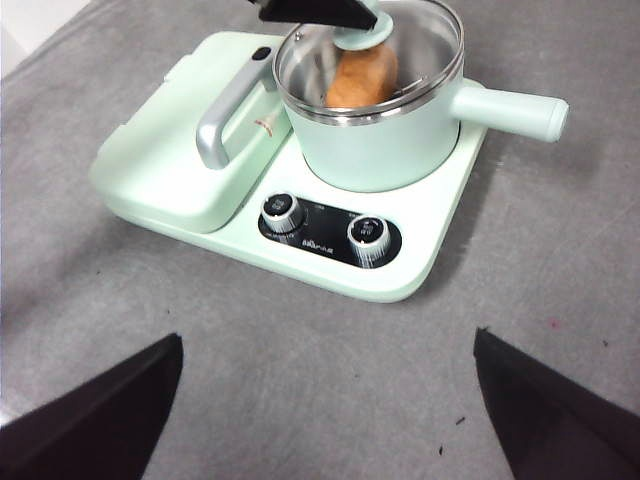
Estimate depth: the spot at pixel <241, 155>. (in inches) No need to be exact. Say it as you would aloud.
sixteen inches
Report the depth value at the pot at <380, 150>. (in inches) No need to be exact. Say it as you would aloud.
fourteen inches
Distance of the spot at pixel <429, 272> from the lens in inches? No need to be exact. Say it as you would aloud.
fourteen inches
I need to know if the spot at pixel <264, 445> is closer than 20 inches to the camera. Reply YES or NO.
YES
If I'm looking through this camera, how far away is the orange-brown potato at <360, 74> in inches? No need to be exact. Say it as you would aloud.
fifteen inches
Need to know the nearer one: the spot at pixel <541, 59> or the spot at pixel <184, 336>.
the spot at pixel <184, 336>
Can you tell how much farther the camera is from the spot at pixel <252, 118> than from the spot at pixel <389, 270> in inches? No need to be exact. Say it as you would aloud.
three inches
